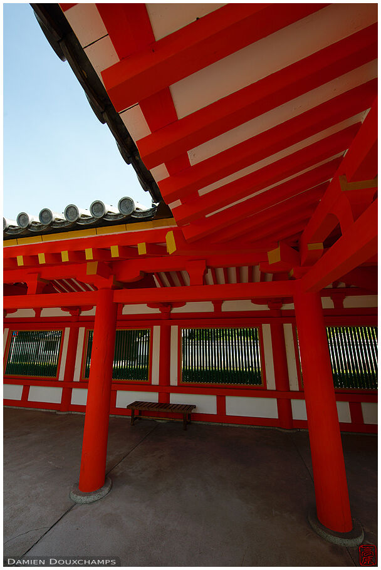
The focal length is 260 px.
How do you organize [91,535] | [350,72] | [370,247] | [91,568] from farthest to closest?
1. [91,535]
2. [91,568]
3. [370,247]
4. [350,72]

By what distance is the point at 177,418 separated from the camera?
5.65 meters

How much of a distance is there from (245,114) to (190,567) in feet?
10.7

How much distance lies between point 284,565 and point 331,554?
46cm

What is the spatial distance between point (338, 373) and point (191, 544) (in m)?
4.08

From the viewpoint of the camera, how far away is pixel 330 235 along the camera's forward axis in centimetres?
343

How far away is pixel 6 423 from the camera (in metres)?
5.70

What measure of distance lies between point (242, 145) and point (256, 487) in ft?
12.6

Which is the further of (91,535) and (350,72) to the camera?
(91,535)

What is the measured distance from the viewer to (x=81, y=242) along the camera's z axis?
336 cm

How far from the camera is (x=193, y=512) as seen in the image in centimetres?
276

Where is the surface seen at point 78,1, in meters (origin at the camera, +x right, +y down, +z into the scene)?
(-0.36, -0.91, 0.82)

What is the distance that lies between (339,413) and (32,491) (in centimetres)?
525

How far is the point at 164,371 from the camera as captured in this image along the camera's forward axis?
5977mm

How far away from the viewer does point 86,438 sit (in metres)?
3.18

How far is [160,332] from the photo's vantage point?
6152 mm

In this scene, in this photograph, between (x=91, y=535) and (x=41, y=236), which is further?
(x=41, y=236)

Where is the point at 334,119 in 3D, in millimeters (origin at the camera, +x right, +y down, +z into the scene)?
(866, -994, 1534)

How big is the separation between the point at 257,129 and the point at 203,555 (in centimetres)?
337

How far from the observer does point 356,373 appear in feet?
16.5

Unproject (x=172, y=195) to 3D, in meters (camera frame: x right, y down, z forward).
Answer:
(-0.12, -0.60, 1.70)

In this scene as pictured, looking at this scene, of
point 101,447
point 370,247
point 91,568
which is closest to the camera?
point 370,247

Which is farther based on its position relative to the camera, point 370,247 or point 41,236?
point 41,236
